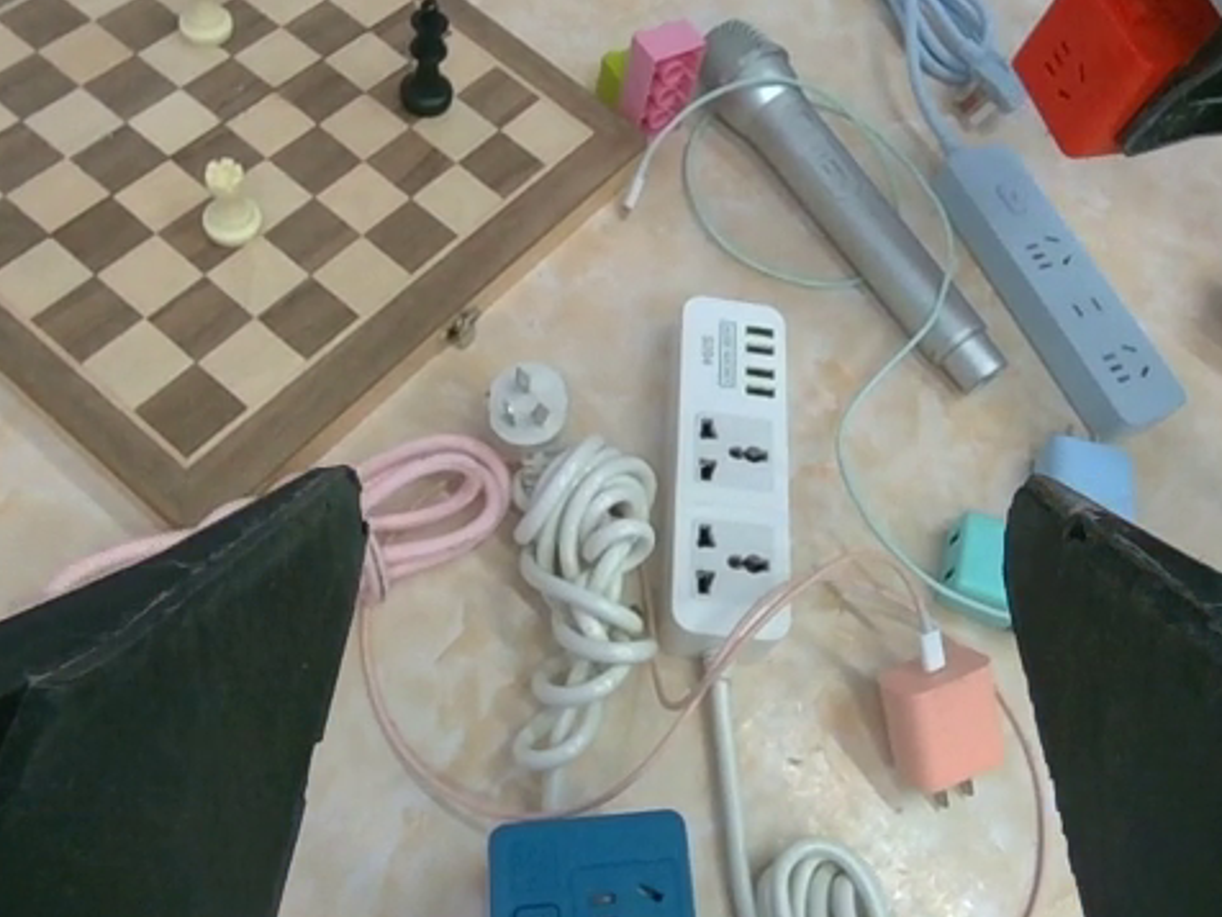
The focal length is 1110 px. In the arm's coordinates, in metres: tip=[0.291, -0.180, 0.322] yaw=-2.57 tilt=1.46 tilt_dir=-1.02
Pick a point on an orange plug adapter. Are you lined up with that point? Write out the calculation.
Orange plug adapter: at (938, 705)
Going straight down, the gripper lands at: (544, 826)
Error right in the picture ≈ 0.151 m
Error up in the picture ≈ 0.060 m
Picture right, in the arm's axes = (cos(yaw), sin(yaw)) = (cos(-2.57), sin(-2.57)) = (-0.841, -0.541)
Picture up, in the arm's axes = (-sin(yaw), cos(yaw)) = (0.541, -0.841)
Move = error right × picture right + error up × picture up = 0.151 × (-0.841, -0.541) + 0.060 × (0.541, -0.841) = (-0.095, -0.132) m
Goal = tip + move = (0.291, -0.180) + (-0.095, -0.132) = (0.196, -0.312) m
Length of the move = √((-0.095)² + (-0.132)²) = 0.163 m
Lined up (within 0.02 m)? 0.163 ≥ 0.02, so no
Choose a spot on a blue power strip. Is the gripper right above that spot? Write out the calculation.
Blue power strip: at (589, 874)
Going straight down, the gripper lands at: (544, 826)
Error right in the picture ≈ 0.014 m
Error up in the picture ≈ -0.013 m
Picture right, in the arm's axes = (cos(yaw), sin(yaw)) = (cos(-2.57), sin(-2.57)) = (-0.841, -0.541)
Picture up, in the arm's axes = (-sin(yaw), cos(yaw)) = (0.541, -0.841)
Move = error right × picture right + error up × picture up = 0.014 × (-0.841, -0.541) + (-0.013) × (0.541, -0.841) = (-0.019, 0.003) m
Goal = tip + move = (0.291, -0.180) + (-0.019, 0.003) = (0.272, -0.177) m
Length of the move = √((-0.019)² + 0.003²) = 0.019 m
Lined up (within 0.02 m)? 0.019 < 0.02, so yes
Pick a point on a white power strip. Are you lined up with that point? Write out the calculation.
White power strip: at (725, 489)
Going straight down, the gripper lands at: (544, 826)
Error right in the picture ≈ 0.070 m
Error up in the picture ≈ 0.146 m
Picture right, in the arm's axes = (cos(yaw), sin(yaw)) = (cos(-2.57), sin(-2.57)) = (-0.841, -0.541)
Picture up, in the arm's axes = (-sin(yaw), cos(yaw)) = (0.541, -0.841)
Move = error right × picture right + error up × picture up = 0.070 × (-0.841, -0.541) + 0.146 × (0.541, -0.841) = (0.020, -0.161) m
Goal = tip + move = (0.291, -0.180) + (0.020, -0.161) = (0.311, -0.341) m
Length of the move = √(0.020² + (-0.161)²) = 0.162 m
Lined up (within 0.02 m)? 0.162 ≥ 0.02, so no
